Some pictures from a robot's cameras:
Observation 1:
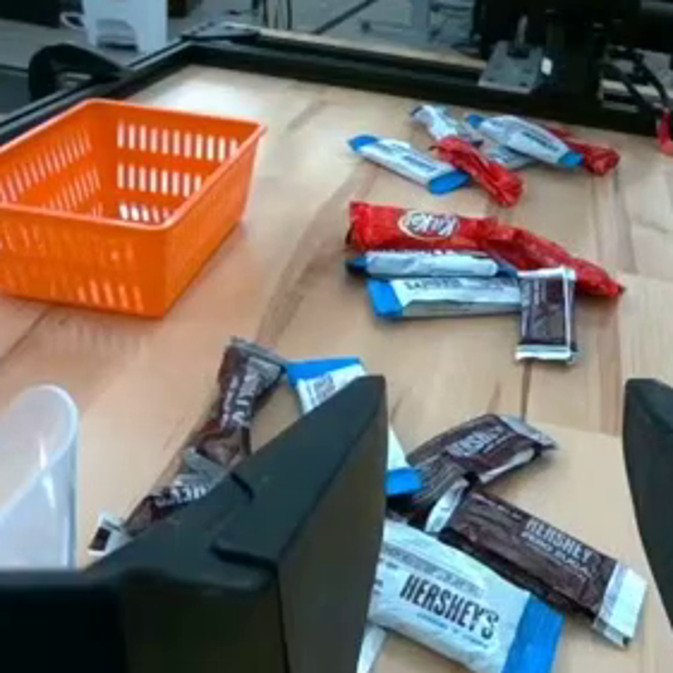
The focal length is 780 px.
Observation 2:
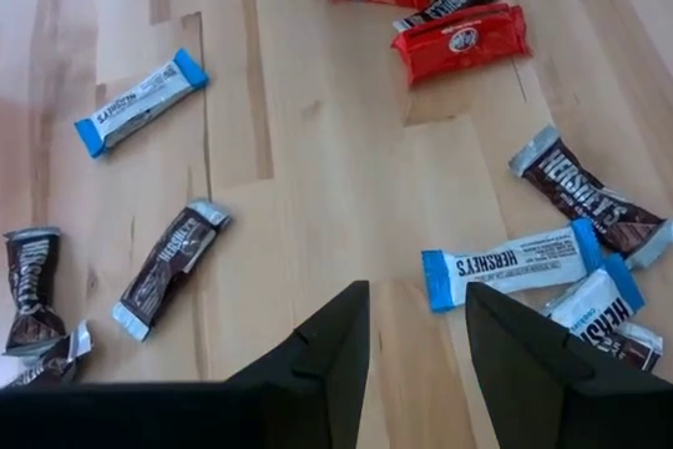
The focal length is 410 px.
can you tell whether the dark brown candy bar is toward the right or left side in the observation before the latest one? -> Right.
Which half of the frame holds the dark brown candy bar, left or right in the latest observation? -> Left.
